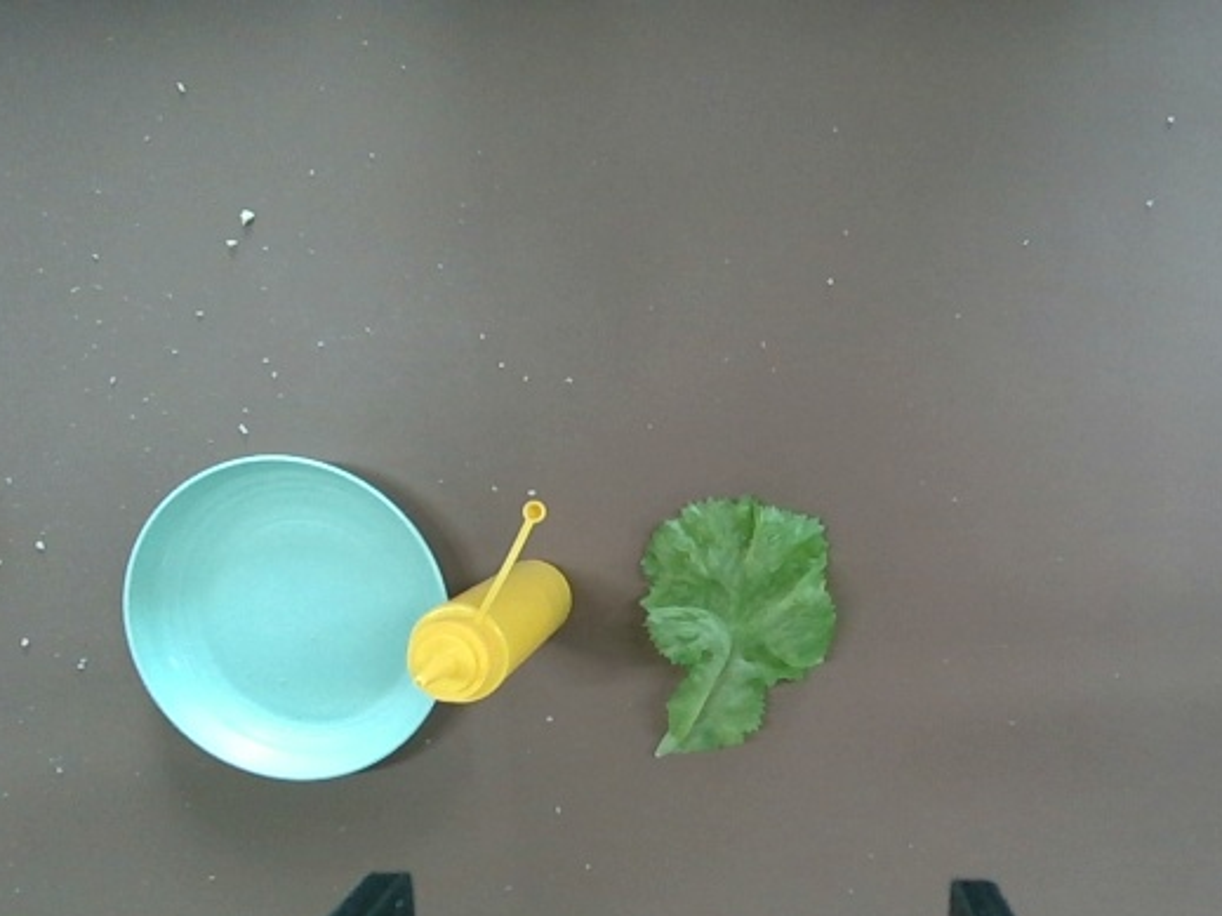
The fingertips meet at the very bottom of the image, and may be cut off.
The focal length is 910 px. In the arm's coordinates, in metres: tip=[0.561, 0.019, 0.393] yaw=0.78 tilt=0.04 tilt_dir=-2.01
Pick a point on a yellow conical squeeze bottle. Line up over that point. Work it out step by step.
Yellow conical squeeze bottle: at (474, 636)
Spot straight below the gripper: (748, 586)
Gap right in the picture ≈ -0.120 m
Gap up in the picture ≈ -0.002 m
Picture right, in the arm's axes = (cos(yaw), sin(yaw)) = (cos(0.78), sin(0.78)) = (0.711, 0.703)
Picture up, in the arm's axes = (-sin(yaw), cos(yaw)) = (-0.703, 0.711)
Move = gap right · picture right + gap up · picture up = -0.120 · (0.711, 0.703) + (-0.002) · (-0.703, 0.711) = (-0.084, -0.086) m
New position = tip + move = (0.561, 0.019) + (-0.084, -0.086) = (0.477, -0.067) m
Length of the move = √((-0.084)² + (-0.086)²) = 0.120 m
Already lined up (within 0.02 m)? 0.120 ≥ 0.02, so no
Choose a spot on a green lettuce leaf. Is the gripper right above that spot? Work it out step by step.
Green lettuce leaf: at (740, 613)
Spot straight below the gripper: (748, 586)
Gap right in the picture ≈ -0.006 m
Gap up in the picture ≈ -0.016 m
Picture right, in the arm's axes = (cos(yaw), sin(yaw)) = (cos(0.78), sin(0.78)) = (0.711, 0.703)
Picture up, in the arm's axes = (-sin(yaw), cos(yaw)) = (-0.703, 0.711)
Move = gap right · picture right + gap up · picture up = -0.006 · (0.711, 0.703) + (-0.016) · (-0.703, 0.711) = (0.007, -0.016) m
New position = tip + move = (0.561, 0.019) + (0.007, -0.016) = (0.568, 0.003) m
Length of the move = √(0.007² + (-0.016)²) = 0.017 m
Lined up (within 0.02 m)? 0.017 < 0.02, so yes
